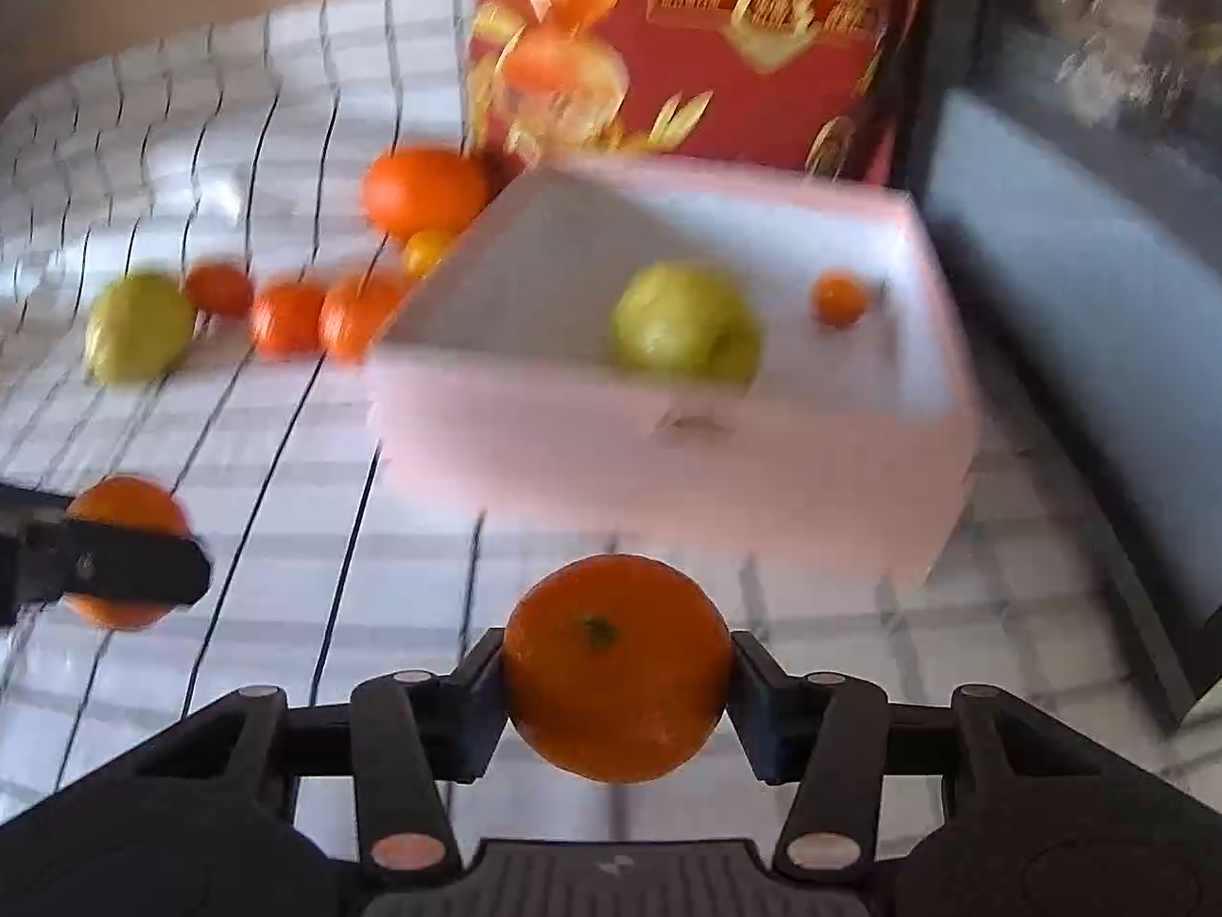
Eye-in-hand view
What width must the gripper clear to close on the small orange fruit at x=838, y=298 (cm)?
Roughly 3.0 cm.

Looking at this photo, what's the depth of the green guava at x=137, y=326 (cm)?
About 28.5 cm from the camera.

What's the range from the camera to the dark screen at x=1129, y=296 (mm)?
The depth is 202 mm.

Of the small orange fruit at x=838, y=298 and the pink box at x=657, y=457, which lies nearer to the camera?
That would be the pink box.

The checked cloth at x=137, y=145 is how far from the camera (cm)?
I'd say 36.8 cm.

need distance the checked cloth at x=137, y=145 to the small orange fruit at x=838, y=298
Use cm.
That's roughly 47.0 cm.

